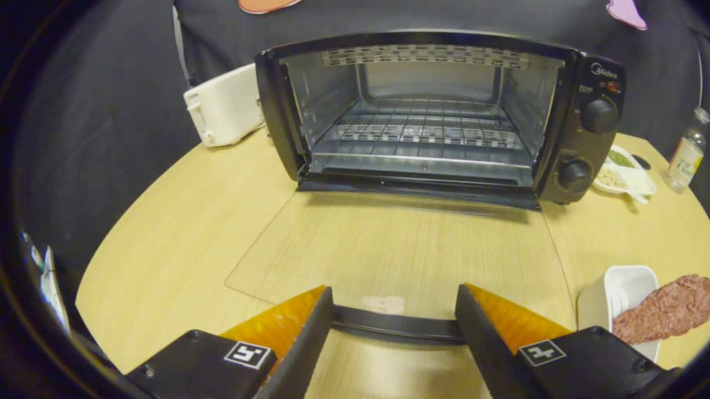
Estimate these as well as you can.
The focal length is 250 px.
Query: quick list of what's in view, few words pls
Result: toaster oven, white appliance, bottle, divided dish, white container, brown lumpy item, table, gripper
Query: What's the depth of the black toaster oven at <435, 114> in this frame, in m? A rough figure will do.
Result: 0.37
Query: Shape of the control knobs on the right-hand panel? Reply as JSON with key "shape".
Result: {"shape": "round"}
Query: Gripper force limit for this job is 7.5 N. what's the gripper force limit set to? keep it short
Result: 7.5 N
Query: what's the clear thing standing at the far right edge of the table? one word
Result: bottle
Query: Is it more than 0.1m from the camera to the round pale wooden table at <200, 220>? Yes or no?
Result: Yes.
